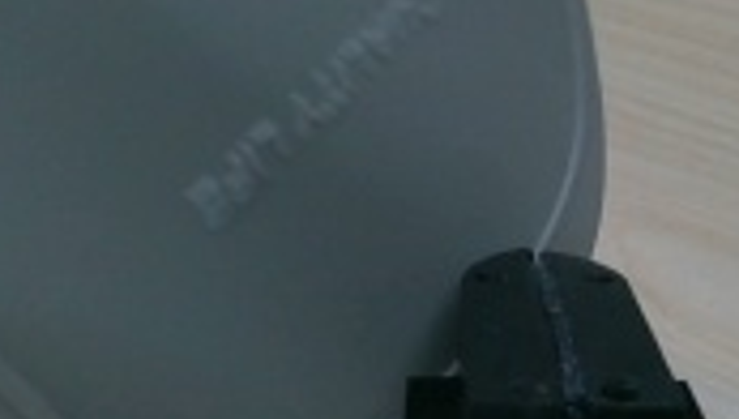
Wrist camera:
Question: Give the depth of the point at <548, 331> relative to the camera. A rough figure will do.
Answer: 0.09 m

Question: camera to the point at <659, 23> distance pls
A rough figure will do.
Answer: 0.30 m

Question: Depth reading at the point at <655, 6>? A rough figure will do.
Answer: 0.30 m

Question: Along the viewing direction, how far away is the point at <736, 280>? A rough figure will do.
Answer: 0.23 m

